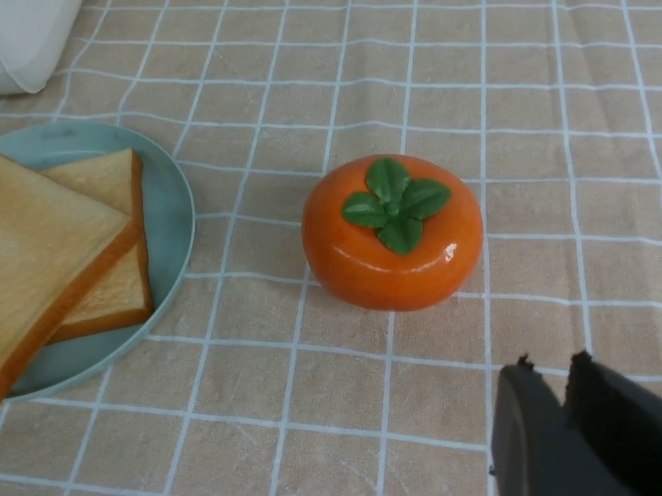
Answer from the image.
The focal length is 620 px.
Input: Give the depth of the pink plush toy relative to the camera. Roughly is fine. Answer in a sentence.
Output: This image doesn't seem to have a pink plush toy in it.
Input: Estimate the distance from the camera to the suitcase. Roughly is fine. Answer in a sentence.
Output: I can't answer that: there isn't a suitcase in the photo.
Input: What is the distance between the camera and point (440, 406)? Roughly is fine. Tell me briefly.
Output: Maybe 30 centimetres.
Input: Can you see the plate? True or false?
Output: True.
Input: From the camera's point of view, is point (266, 191) more than 80 centimetres away? True or false?
Output: False.
